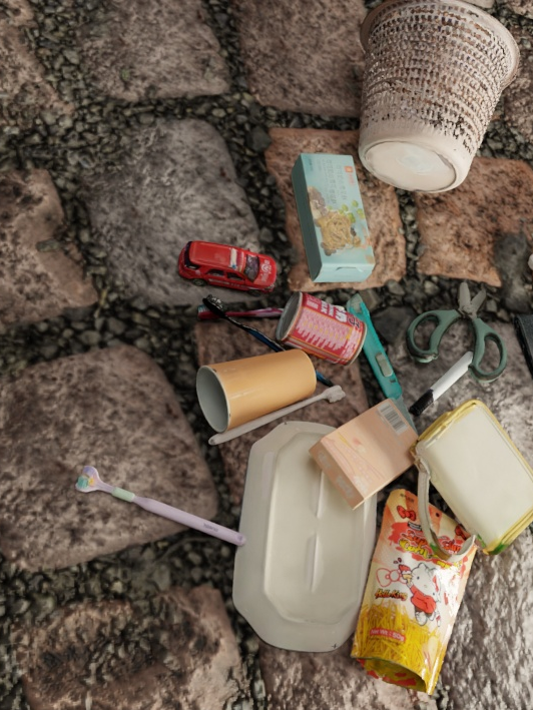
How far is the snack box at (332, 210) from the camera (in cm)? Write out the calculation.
Edge pixels: (319, 153), (345, 282)
Physical span ≈ 17.3 cm
Span in the image = √((345 − 319)² + (282 − 153)²) = 132 px
Focal length ≈ 920 px
Distance from the camera = focal length × physical span / span in the image = 920 × 17.3 / 132 = 120.6 cm
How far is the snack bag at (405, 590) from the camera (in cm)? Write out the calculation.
Edge pixels: (435, 506), (386, 681)
Physical span ≈ 20.5 cm
Span in the image = √((435 − 386)² + (681 − 506)²) = 182 px
Distance from the camera = focal length × physical span / span in the image = 920 × 20.5 / 182 = 103.6 cm
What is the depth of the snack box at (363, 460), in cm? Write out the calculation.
Edge pixels: (328, 479), (410, 415)
Physical span ≈ 12.1 cm
Span in the image = √((410 − 328)² + (479 − 415)²) = 104 px
Distance from the camera = focal length × physical span / span in the image = 920 × 12.1 / 104 = 107.0 cm
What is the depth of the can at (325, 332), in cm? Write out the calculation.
Edge pixels: (281, 313), (362, 344)
Physical span ≈ 10.5 cm
Span in the image = √((362 − 281)² + (344 − 313)²) = 87 px
Distance from the camera = focal length × physical span / span in the image = 920 × 10.5 / 87 = 111.0 cm
